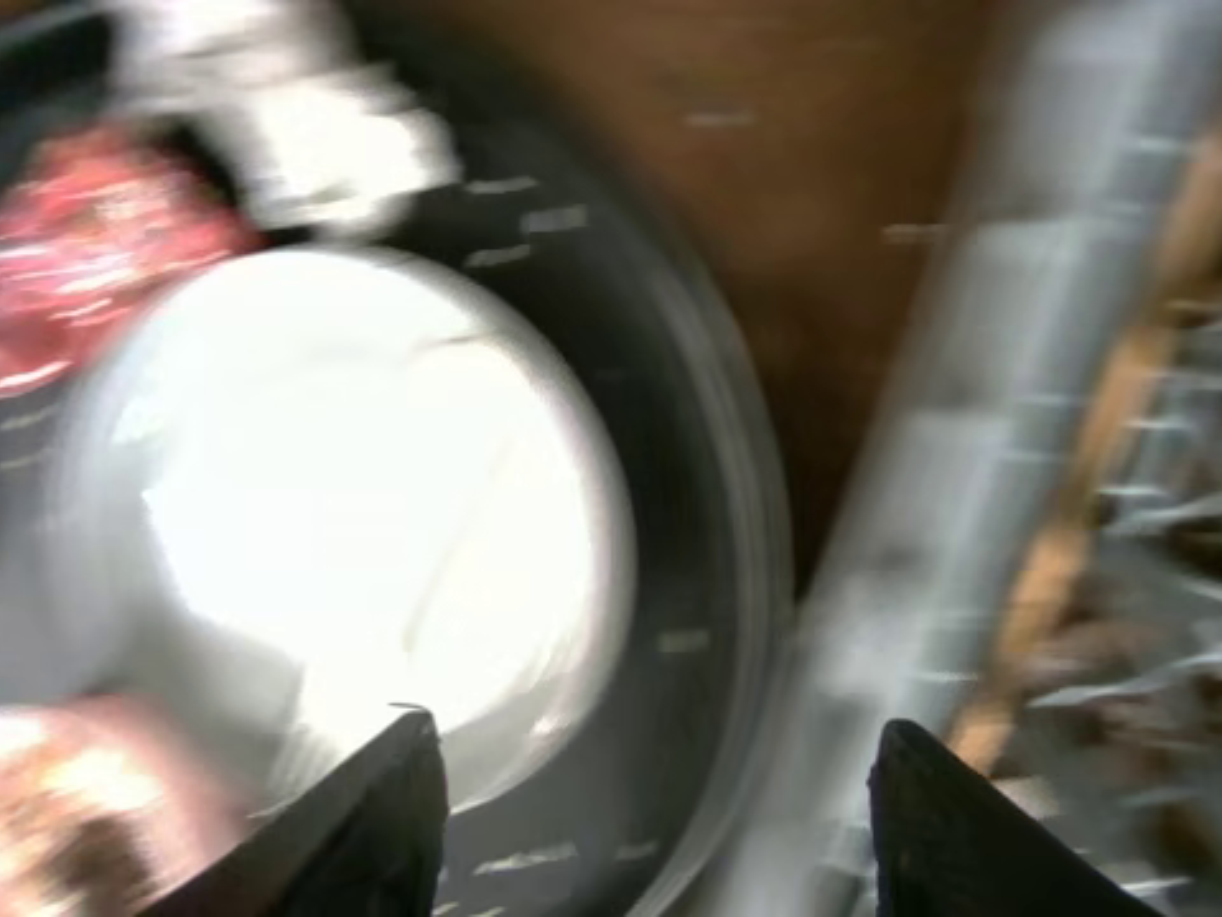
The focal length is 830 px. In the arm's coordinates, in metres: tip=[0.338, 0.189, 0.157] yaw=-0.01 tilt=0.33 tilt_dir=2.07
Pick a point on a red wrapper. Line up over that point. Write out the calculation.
Red wrapper: at (105, 227)
Spot straight below the gripper: (732, 506)
Offset right in the picture ~ -0.199 m
Offset up in the picture ~ 0.082 m
Picture right, in the arm's axes = (cos(yaw), sin(yaw)) = (cos(-0.01), sin(-0.01)) = (1.000, -0.010)
Picture up, in the arm's axes = (-sin(yaw), cos(yaw)) = (0.010, 1.000)
Move = offset right * picture right + offset up * picture up = -0.199 * (1.000, -0.010) + 0.082 * (0.010, 1.000) = (-0.198, 0.084) m
Target = tip + move = (0.338, 0.189) + (-0.198, 0.084) = (0.140, 0.273) m
Length of the move = sqrt((-0.198)**2 + 0.084**2) = 0.215 m
Lined up before the move (within 0.02 m)? 0.215 >= 0.02, so no
